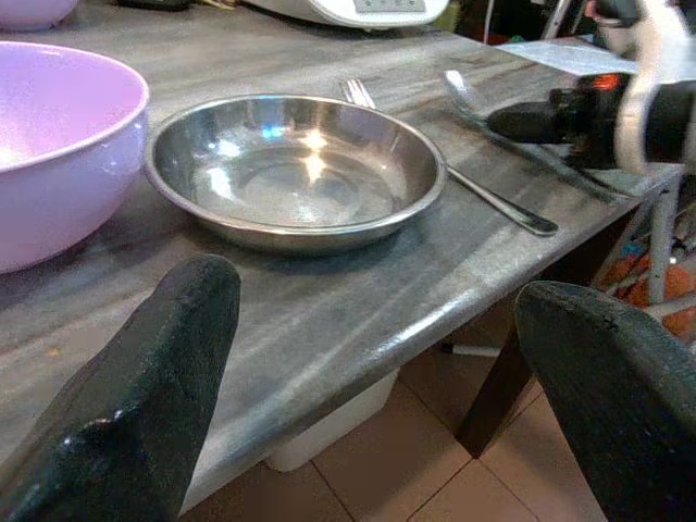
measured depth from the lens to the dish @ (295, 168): 263mm
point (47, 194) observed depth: 141mm
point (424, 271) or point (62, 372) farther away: Point (424, 271)
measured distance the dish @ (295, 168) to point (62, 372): 160mm
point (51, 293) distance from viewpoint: 176mm
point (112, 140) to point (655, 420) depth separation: 96mm
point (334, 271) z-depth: 207mm
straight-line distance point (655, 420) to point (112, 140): 174mm
